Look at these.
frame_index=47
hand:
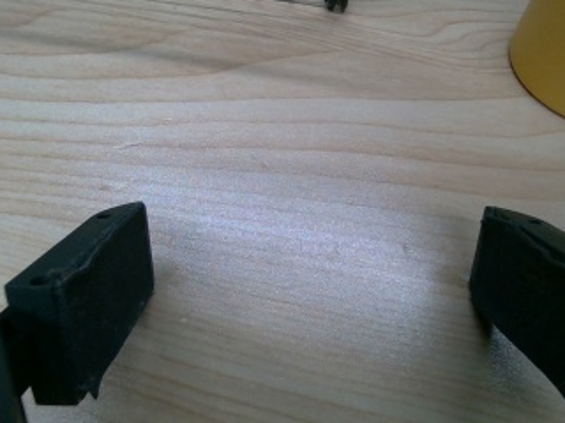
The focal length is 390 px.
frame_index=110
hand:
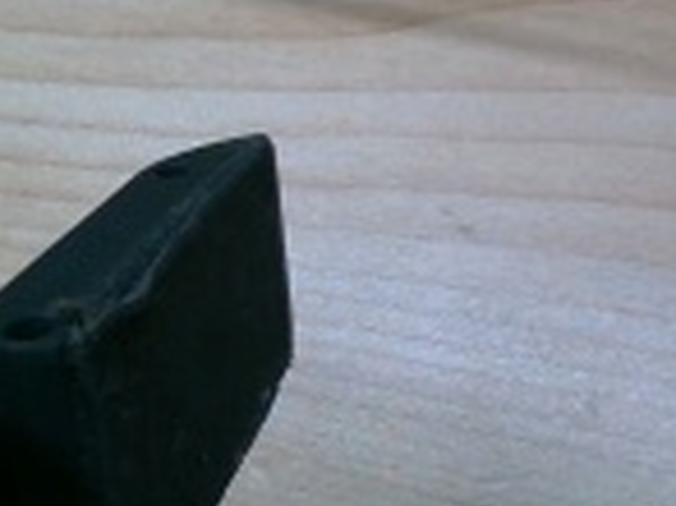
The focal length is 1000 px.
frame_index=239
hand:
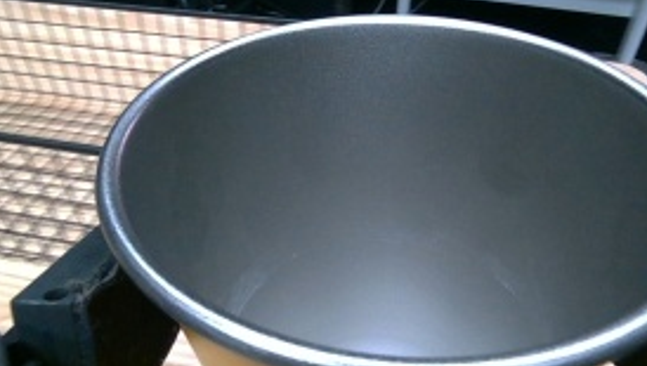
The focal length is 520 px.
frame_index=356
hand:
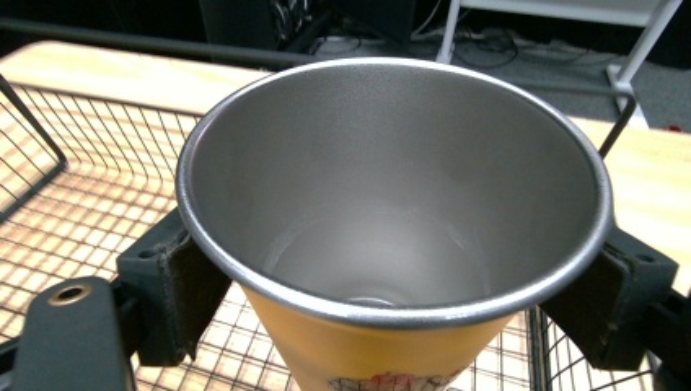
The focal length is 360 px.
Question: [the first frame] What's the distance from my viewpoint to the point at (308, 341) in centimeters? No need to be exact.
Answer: 9 cm

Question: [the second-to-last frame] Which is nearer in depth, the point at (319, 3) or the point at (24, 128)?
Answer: the point at (24, 128)

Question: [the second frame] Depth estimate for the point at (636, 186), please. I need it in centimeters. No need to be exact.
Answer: 15 cm

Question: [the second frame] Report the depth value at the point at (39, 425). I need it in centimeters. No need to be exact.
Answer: 7 cm

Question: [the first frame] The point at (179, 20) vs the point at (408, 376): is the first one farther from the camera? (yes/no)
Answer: yes

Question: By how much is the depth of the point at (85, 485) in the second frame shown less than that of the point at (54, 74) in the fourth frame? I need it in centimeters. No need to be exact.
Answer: 32 cm

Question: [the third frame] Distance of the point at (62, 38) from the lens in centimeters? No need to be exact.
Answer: 46 cm

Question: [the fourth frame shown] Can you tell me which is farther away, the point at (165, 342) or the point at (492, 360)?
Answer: the point at (492, 360)

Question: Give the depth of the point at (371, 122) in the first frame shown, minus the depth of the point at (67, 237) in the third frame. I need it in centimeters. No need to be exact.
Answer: -14 cm

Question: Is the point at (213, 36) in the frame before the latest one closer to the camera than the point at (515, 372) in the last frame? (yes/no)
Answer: no

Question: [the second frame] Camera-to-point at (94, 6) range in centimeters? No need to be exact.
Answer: 19 cm

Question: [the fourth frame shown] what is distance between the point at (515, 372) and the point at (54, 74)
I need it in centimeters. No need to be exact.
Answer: 51 cm

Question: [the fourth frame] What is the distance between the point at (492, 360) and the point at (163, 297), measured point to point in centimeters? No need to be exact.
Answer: 18 cm

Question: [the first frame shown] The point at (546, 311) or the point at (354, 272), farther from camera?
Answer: the point at (354, 272)

